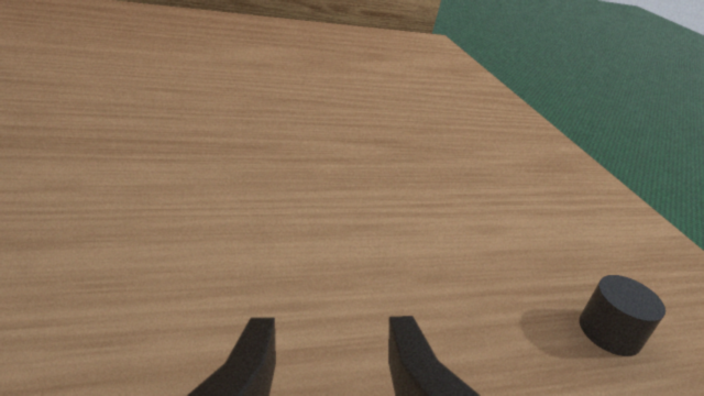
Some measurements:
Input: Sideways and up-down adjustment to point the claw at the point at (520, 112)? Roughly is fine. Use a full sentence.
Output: Pointing the fingers straight at the point at (520, 112) calls for a shift of 0.16 m to the right and 0.03 m up.
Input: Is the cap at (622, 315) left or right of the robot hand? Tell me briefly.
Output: The cap at (622, 315) is positioned to the gripper's right.
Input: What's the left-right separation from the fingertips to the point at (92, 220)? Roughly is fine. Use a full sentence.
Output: The side-to-side move that centers the gripper on the point at (92, 220) is 0.11 m to the left.
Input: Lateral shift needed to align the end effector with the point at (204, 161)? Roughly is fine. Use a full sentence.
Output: The TCP must translate sideways to align with the point at (204, 161), by 0.07 m to the left.
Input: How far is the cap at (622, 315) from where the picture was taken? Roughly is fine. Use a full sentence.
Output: The cap at (622, 315) has a depth from the camera of 0.24 m.
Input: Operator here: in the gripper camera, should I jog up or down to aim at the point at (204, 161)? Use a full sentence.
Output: In the wrist camera image, pointing straight at the point at (204, 161) requires the gripper to move up.
